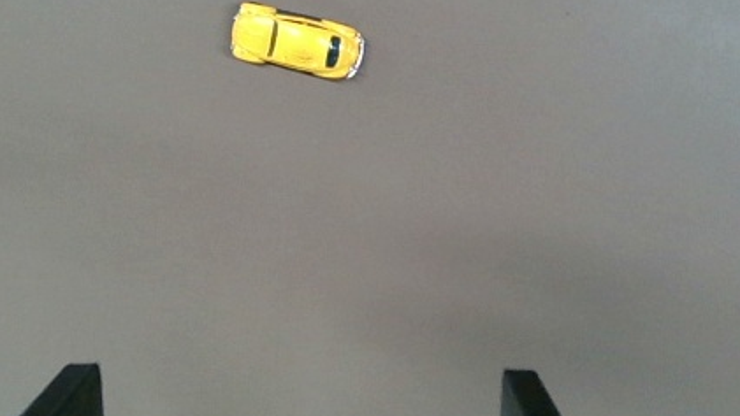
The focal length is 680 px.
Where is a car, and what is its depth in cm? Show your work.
Pixel: (294, 43)
Edge pixels: (233, 28), (363, 59)
Apparent size = sqrt((363 - 233)^2 + (59 - 28)^2) = 134 px
Actual size ≈ 10.9 cm
Distance from the camera = focal length * actual size / apparent size = 680 * 10.9 / 134 = 55.3 cm
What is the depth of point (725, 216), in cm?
60.1
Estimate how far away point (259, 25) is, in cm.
55.0
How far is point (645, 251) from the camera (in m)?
0.61
